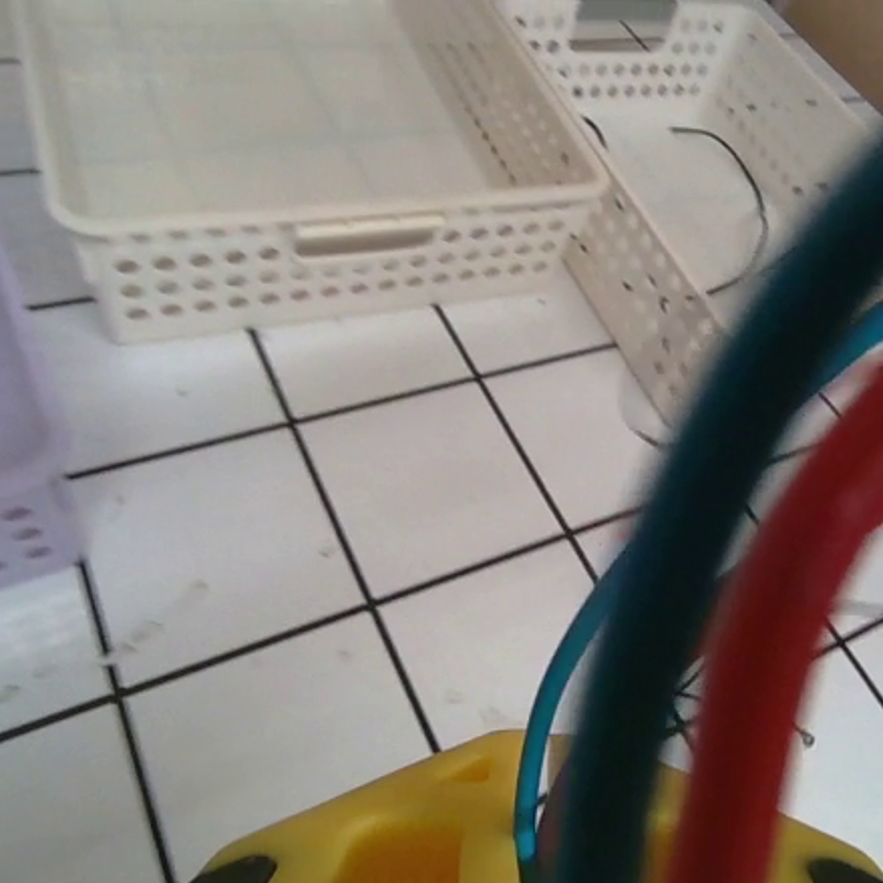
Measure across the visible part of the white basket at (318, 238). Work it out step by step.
True span ≈ 25.2 cm
Opposite edges: (45, 171), (571, 121)
Span in the image = √((571 − 45)² + (171 − 121)²) = 528 px
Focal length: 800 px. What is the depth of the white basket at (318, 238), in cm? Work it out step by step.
Depth = focal length × true span / span in the image = 800 × 25.2 / 528 = 38.2 cm
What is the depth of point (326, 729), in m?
0.30
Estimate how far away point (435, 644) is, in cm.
33.1
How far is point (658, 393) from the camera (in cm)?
42.7
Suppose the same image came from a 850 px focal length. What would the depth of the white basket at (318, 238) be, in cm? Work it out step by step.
Depth = focal length × true span / span in the image = 850 × 25.2 / 528 = 40.6 cm
